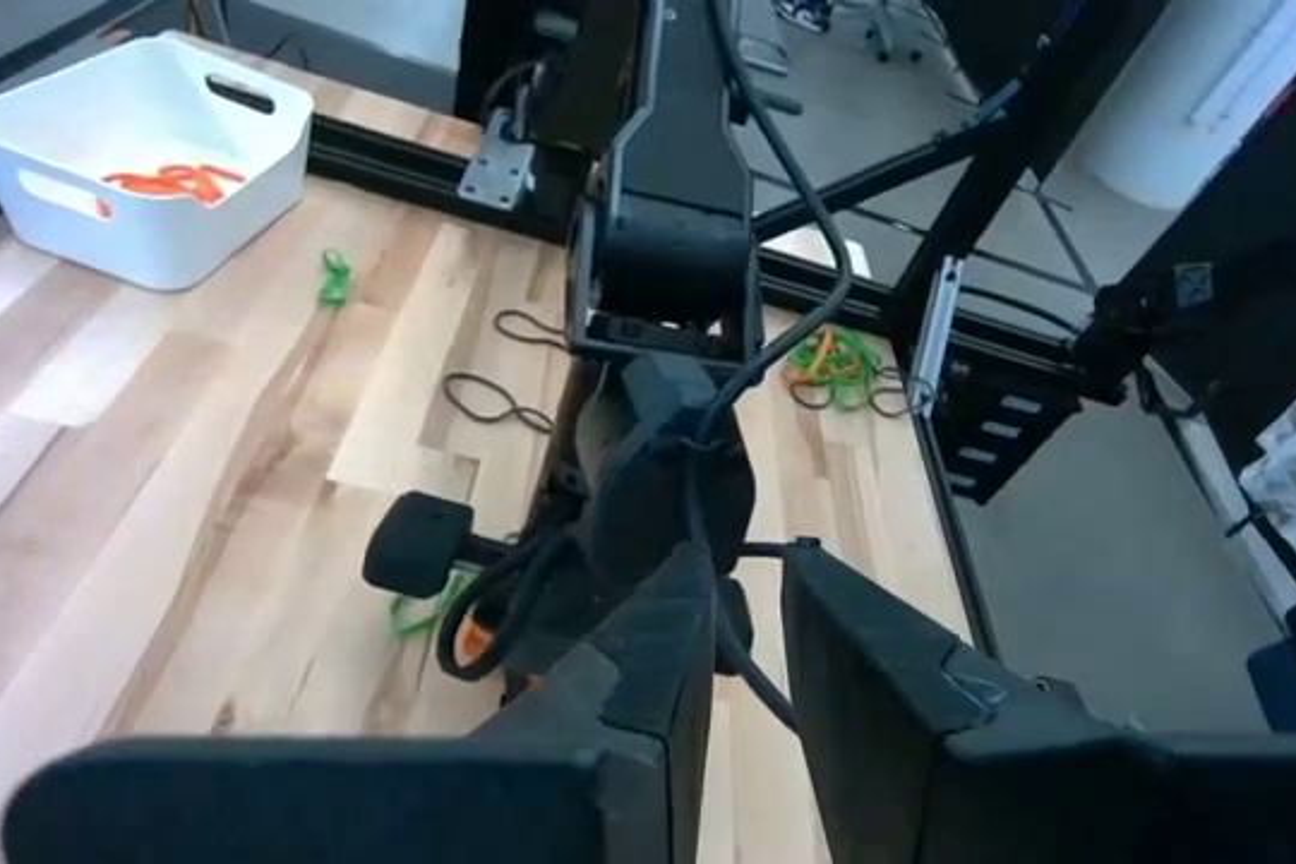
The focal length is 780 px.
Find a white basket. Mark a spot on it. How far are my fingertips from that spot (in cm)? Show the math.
Where the fingertips would meet: at (750, 576), depth ≈ 11.0 cm
White basket: at (152, 106), depth ≈ 61.8 cm
Ahead = object depth − fingertip depth = 61.8 − 11.0 = 50.8 cm
Right of the fingertips ≈ -43.3 cm
Down from the fingertips ≈ -28.7 cm
Distance = √(ahead² + right² + down²) = √(50.8² + (-43.3)² + (-28.7)²) = 72.7 cm
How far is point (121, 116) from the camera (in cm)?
59.1
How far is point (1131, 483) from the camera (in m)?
2.41
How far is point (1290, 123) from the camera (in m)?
2.47
